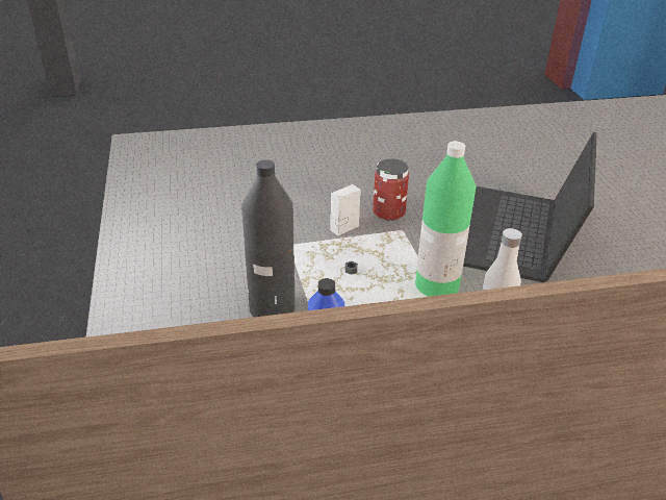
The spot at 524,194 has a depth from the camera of 1.65 m.
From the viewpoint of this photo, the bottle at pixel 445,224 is 1.23 m away.
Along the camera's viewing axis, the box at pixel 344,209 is 1.47 m out.
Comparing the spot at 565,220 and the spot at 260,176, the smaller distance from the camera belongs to the spot at 260,176.
